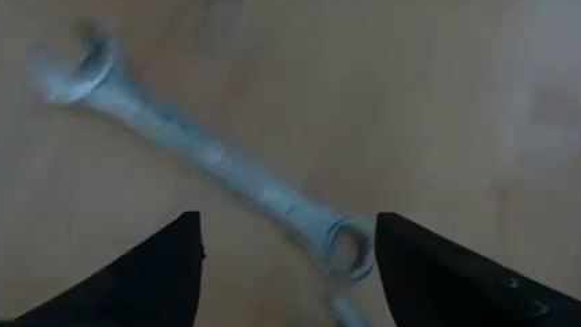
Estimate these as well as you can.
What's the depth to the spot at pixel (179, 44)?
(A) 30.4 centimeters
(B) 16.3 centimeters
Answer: (B)
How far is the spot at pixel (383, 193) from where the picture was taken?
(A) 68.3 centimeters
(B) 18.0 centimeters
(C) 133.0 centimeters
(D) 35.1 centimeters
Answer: (B)
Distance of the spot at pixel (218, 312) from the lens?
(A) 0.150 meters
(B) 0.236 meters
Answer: (A)
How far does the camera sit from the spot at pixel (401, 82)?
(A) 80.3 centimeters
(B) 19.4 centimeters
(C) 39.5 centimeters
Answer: (B)
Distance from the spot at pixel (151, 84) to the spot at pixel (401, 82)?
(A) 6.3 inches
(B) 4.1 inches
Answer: (B)
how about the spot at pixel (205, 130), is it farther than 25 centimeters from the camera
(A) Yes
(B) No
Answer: (B)
